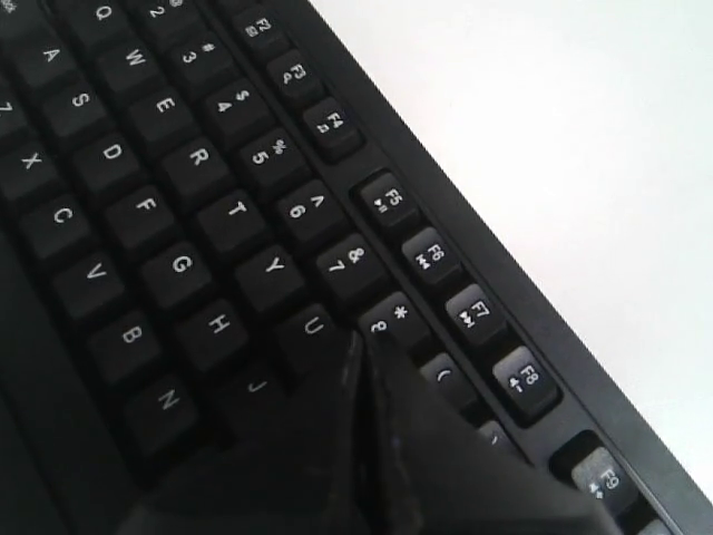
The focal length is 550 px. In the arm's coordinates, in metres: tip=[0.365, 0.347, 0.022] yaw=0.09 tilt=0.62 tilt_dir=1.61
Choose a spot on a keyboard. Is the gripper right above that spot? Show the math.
Keyboard: at (167, 167)
Where the gripper would land: (358, 398)
Error right in the picture ≈ -0.053 m
Error up in the picture ≈ 0.061 m
Picture right, in the arm's axes = (cos(yaw), sin(yaw)) = (cos(0.09), sin(0.09)) = (0.996, 0.090)
Picture up, in the arm's axes = (-sin(yaw), cos(yaw)) = (-0.090, 0.996)
Move = error right × picture right + error up × picture up = -0.053 × (0.996, 0.090) + 0.061 × (-0.090, 0.996) = (-0.058, 0.056) m
Goal = tip + move = (0.365, 0.347) + (-0.058, 0.056) = (0.307, 0.403) m
Distance to move = √((-0.058)² + 0.056²) = 0.081 m
Lined up (within 0.02 m)? 0.081 ≥ 0.02, so no
